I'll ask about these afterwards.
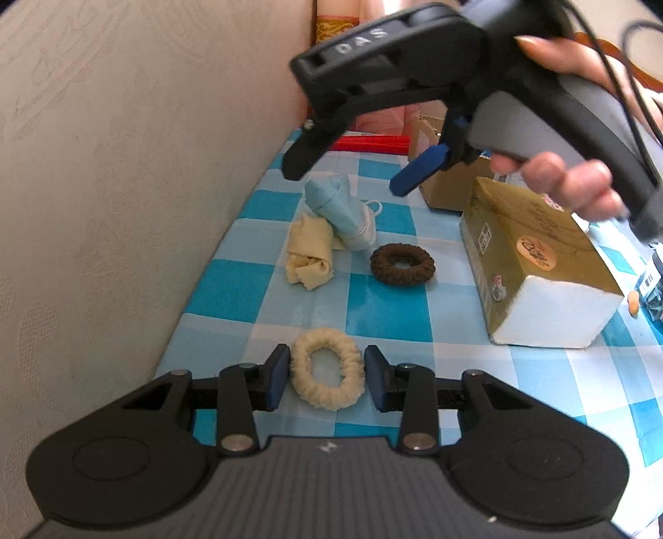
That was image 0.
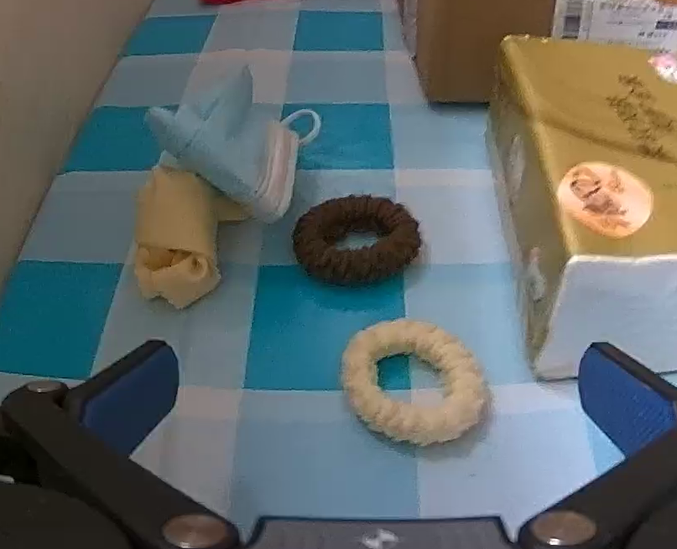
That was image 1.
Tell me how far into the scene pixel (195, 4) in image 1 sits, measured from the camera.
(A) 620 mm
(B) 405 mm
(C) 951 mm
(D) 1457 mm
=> (B) 405 mm
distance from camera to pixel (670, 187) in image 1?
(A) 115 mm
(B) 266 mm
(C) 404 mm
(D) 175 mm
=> (D) 175 mm
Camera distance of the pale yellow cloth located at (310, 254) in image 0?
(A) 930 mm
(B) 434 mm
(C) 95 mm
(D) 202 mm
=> (D) 202 mm
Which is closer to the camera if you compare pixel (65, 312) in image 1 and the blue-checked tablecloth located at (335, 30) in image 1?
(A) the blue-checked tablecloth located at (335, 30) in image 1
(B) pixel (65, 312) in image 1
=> (B) pixel (65, 312) in image 1
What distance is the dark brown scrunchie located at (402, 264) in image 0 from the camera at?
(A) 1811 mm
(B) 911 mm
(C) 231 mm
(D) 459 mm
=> (C) 231 mm
